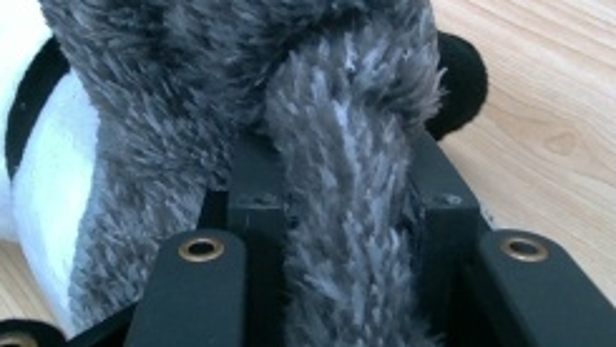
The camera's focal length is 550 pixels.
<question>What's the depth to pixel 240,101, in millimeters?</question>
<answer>About 95mm.</answer>
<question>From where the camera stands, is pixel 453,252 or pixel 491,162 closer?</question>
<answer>Pixel 453,252.</answer>
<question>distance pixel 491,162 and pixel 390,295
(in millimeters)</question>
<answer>About 199mm.</answer>
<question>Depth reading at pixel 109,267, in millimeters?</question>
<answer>About 113mm.</answer>
